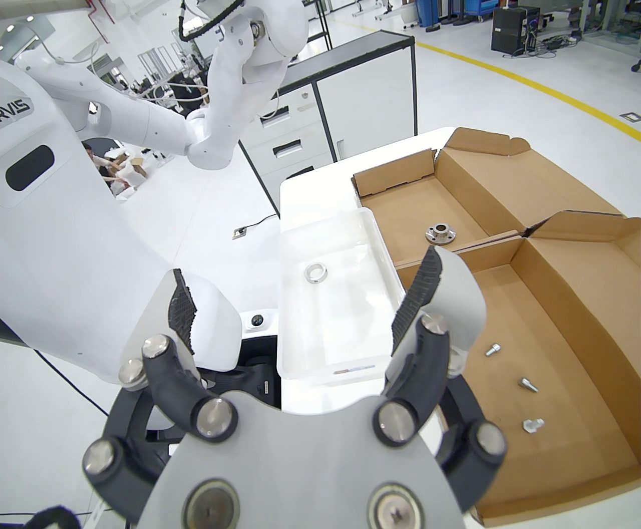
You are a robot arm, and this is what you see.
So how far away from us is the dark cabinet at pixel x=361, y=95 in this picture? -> 35.4 inches.
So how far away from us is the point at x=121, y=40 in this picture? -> 164.7 inches.
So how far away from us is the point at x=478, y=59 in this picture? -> 106.9 inches.
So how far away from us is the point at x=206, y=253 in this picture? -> 81.1 inches.
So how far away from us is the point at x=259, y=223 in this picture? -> 80.5 inches.
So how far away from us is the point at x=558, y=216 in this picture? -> 13.4 inches.
